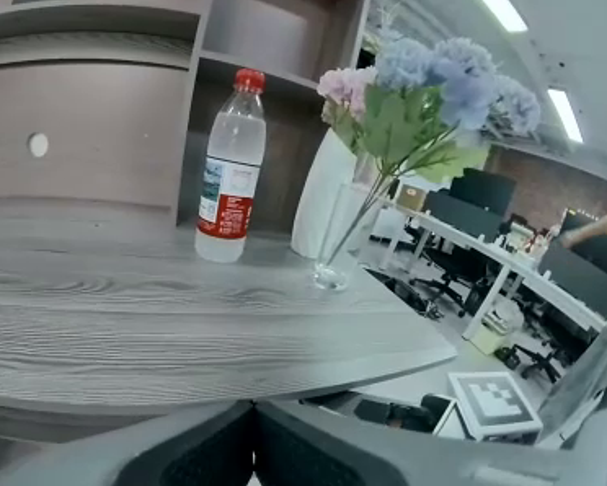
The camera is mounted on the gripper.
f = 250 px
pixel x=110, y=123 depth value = 35.6 cm
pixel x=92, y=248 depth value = 23.2 cm
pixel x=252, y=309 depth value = 22.7 cm
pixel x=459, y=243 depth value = 212.1 cm
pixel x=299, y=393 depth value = 15.3 cm
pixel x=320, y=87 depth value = 33.5 cm
